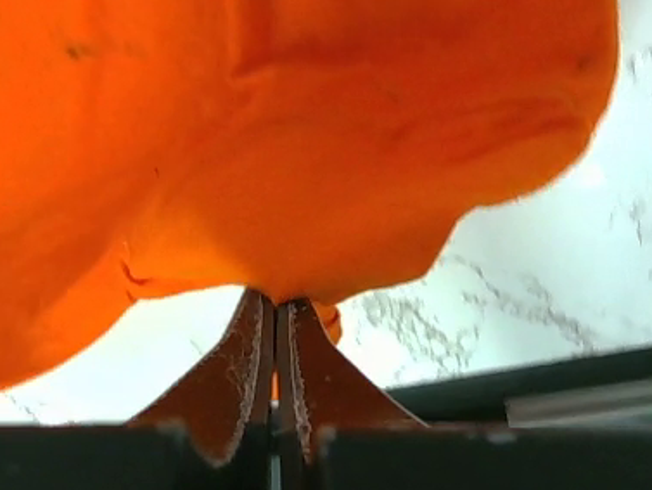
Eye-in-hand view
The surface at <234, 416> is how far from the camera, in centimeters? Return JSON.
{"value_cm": 8.0}
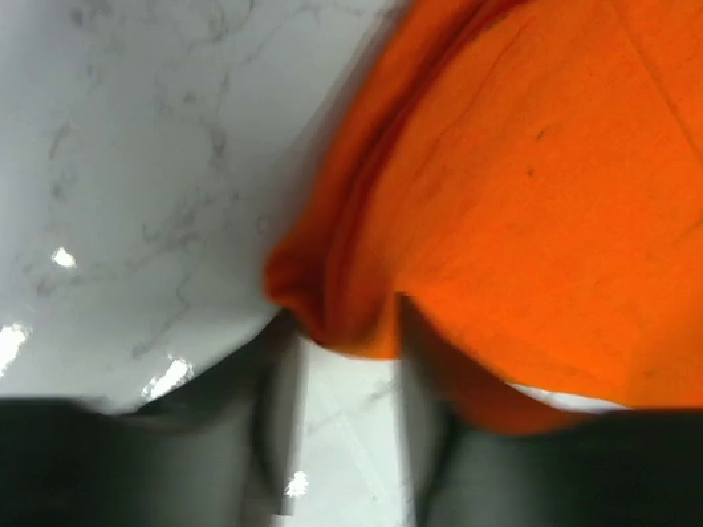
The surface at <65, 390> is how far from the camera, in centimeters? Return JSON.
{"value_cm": 13.2}
